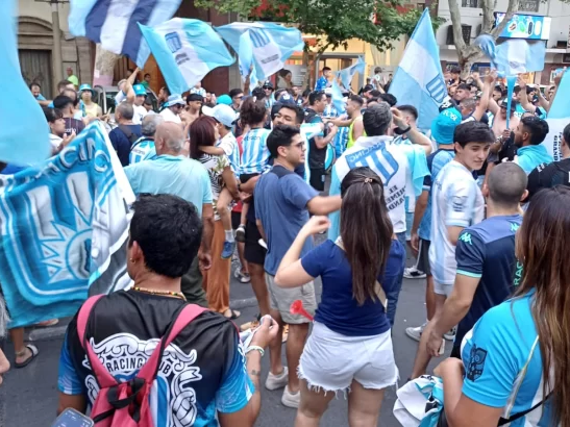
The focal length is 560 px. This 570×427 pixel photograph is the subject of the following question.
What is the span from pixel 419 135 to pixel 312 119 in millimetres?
3400

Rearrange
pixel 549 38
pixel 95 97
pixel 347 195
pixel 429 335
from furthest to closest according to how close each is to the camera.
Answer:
pixel 549 38 → pixel 95 97 → pixel 429 335 → pixel 347 195

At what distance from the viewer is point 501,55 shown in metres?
9.29

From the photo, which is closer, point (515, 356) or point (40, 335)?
point (515, 356)

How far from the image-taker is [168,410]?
1.67 metres

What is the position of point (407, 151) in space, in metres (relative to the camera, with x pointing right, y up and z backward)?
(1.01, 0.51, -4.62)

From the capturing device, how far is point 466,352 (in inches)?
68.9

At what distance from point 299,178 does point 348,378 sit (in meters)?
1.36

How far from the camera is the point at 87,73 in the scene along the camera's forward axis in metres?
20.1

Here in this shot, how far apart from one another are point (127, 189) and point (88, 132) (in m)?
0.47

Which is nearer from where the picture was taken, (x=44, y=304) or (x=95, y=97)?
(x=44, y=304)

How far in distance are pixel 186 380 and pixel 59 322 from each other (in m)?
3.73

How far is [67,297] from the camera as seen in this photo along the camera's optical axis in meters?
3.86

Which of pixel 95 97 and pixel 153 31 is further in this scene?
pixel 95 97

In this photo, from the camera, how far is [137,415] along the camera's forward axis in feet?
5.28

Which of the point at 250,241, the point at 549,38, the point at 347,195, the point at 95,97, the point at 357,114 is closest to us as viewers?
the point at 347,195

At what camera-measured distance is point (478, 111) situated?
6.98 m

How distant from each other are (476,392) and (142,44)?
17.0 feet

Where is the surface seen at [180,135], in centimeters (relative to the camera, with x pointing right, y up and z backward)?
(-74, 55, -391)

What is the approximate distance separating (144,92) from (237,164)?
20.1ft

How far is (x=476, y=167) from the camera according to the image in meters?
3.90

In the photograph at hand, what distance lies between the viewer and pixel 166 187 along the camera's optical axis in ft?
12.7

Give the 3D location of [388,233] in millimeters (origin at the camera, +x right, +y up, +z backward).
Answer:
(477, -94, -2610)
